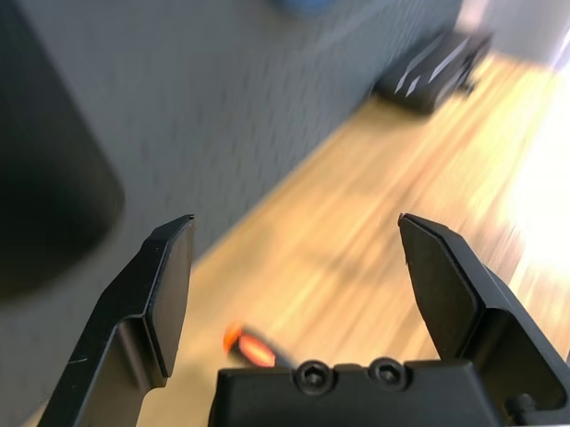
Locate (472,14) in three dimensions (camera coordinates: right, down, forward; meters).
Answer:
(0.412, -0.439, 0.797)

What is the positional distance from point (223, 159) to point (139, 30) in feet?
0.392

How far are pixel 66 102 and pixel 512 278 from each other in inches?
14.03

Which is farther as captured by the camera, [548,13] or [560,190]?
[548,13]

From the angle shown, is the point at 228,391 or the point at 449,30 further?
the point at 449,30

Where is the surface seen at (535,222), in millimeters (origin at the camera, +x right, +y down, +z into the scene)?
(243, 9, 350)

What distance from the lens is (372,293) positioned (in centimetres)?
32.5

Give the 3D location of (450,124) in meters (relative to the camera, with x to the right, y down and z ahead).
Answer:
(0.203, -0.109, 0.448)

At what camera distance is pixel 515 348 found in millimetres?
77

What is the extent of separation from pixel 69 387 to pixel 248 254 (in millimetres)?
300

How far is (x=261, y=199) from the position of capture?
1.235 ft

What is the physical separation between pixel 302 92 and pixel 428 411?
0.313 meters

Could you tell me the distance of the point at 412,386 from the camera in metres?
0.060

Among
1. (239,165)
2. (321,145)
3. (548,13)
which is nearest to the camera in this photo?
(239,165)

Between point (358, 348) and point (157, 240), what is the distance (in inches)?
9.31

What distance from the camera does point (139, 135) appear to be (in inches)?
8.75

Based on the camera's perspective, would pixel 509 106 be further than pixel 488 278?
Yes

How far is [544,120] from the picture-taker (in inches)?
17.21

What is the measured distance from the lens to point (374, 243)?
1.177 feet

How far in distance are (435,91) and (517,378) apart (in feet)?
1.346

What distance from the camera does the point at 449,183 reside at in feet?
1.287

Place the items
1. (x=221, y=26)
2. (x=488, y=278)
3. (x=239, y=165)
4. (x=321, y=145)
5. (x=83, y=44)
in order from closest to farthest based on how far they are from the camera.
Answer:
(x=488, y=278) < (x=83, y=44) < (x=221, y=26) < (x=239, y=165) < (x=321, y=145)

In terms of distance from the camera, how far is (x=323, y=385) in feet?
0.202
